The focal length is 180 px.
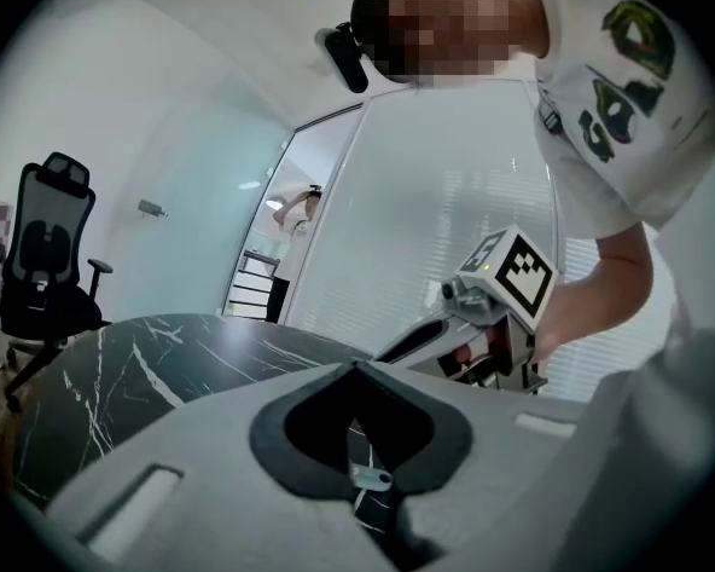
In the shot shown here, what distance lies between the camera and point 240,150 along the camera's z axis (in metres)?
1.230

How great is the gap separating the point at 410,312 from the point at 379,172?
2.413ft

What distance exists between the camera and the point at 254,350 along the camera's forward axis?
1.316ft

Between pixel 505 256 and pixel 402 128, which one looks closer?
pixel 505 256

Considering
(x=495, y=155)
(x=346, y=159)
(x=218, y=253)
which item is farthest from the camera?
(x=218, y=253)

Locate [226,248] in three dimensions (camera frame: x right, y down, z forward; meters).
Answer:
(-1.191, -0.331, 1.420)

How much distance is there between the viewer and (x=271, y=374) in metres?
0.336

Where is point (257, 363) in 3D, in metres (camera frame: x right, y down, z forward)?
(-0.216, 0.171, 0.353)

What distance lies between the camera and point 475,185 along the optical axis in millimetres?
629

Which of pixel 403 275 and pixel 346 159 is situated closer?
pixel 403 275

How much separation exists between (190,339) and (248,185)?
1.653 metres

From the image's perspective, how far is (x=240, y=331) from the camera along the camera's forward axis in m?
0.464

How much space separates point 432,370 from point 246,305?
2487 mm

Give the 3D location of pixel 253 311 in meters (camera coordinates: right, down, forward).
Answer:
(-1.382, 0.347, 2.211)

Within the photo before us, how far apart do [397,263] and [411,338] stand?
0.589 m

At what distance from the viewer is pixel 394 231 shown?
780 millimetres

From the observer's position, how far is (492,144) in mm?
595

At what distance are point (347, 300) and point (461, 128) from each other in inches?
41.61

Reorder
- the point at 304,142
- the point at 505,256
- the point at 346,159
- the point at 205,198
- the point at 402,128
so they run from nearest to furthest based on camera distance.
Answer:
the point at 505,256, the point at 402,128, the point at 346,159, the point at 205,198, the point at 304,142

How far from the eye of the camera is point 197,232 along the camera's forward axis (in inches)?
46.02

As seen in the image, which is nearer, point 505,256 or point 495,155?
point 505,256

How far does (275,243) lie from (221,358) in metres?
2.159

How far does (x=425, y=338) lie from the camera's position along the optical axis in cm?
19.2
